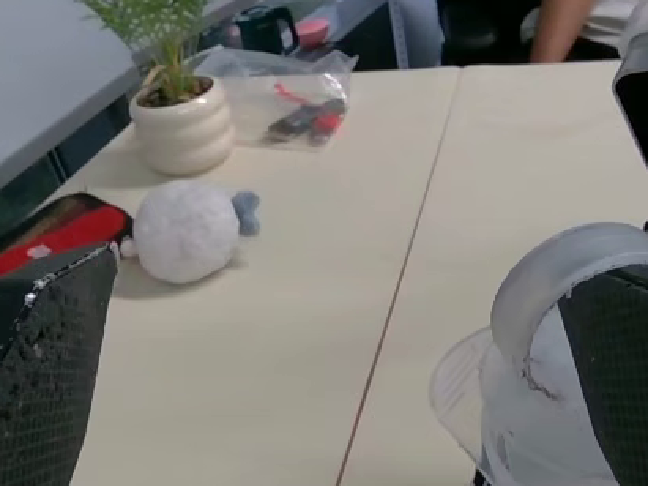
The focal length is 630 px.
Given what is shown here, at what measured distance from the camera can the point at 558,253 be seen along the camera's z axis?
0.372 ft

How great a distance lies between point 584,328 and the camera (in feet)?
0.316

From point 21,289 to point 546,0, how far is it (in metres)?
1.182

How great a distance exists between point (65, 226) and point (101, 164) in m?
0.146

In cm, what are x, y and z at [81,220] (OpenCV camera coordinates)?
(-20.9, -2.0, 52.1)

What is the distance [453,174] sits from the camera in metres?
0.543

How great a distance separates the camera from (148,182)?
59.7cm

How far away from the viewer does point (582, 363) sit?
0.097 meters

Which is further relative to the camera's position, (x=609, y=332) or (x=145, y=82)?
(x=145, y=82)

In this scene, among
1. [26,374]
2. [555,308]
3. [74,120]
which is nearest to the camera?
[26,374]

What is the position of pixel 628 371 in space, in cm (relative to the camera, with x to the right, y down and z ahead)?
(3.9, 1.7, 8.5)

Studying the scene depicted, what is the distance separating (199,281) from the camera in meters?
0.464

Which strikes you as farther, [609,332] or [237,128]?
[237,128]

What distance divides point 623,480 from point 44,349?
7.6cm

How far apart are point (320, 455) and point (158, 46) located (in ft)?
1.289

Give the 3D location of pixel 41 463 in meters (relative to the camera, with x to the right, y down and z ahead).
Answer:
(-0.032, 0.025, 0.069)

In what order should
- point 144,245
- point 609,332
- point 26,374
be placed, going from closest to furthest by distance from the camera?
point 26,374 → point 609,332 → point 144,245

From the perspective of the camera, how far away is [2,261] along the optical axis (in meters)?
0.487

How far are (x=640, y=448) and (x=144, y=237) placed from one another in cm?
39.7

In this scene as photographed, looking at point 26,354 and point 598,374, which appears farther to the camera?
point 598,374

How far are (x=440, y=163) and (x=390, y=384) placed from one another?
256mm

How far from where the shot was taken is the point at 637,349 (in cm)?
8.2

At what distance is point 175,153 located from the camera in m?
0.582
